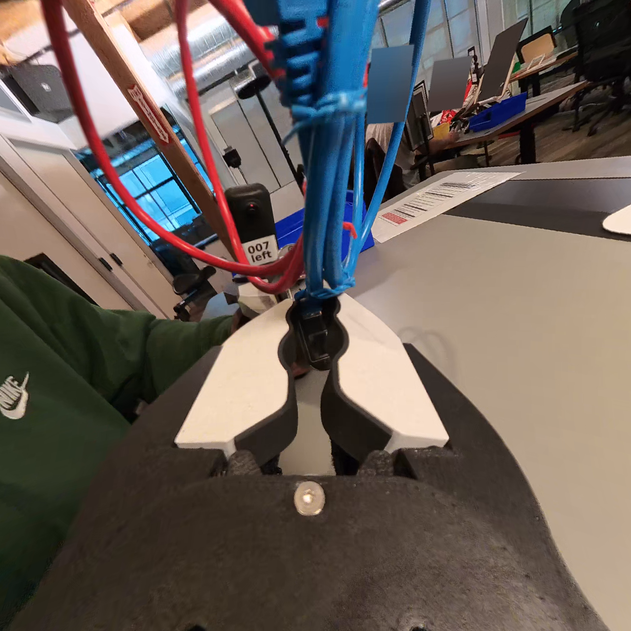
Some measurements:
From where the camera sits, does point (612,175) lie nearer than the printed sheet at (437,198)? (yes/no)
Yes
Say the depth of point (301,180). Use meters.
3.40 m
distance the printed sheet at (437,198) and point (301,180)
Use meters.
3.21 m
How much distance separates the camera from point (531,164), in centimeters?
50 cm
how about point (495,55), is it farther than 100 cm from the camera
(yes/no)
Yes
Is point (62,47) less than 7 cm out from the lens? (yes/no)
No
